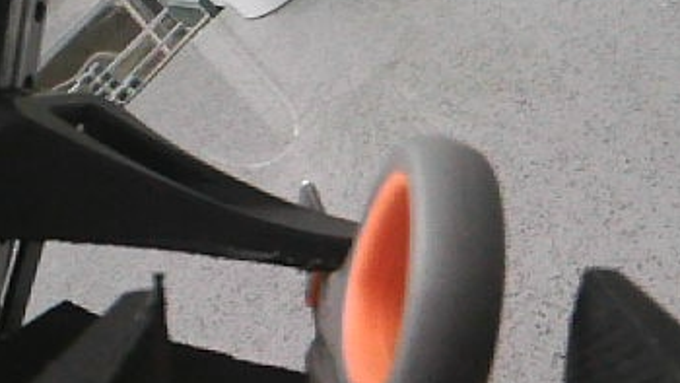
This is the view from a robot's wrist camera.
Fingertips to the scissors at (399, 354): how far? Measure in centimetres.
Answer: 0.8 centimetres
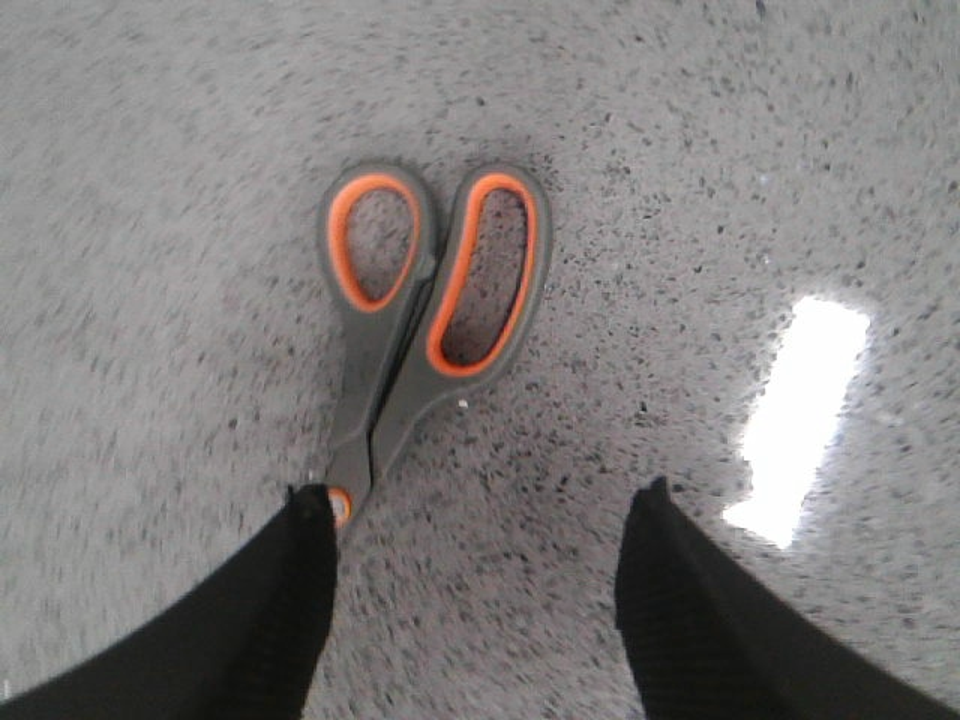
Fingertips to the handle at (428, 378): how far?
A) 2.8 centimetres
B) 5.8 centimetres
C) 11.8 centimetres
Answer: C) 11.8 centimetres
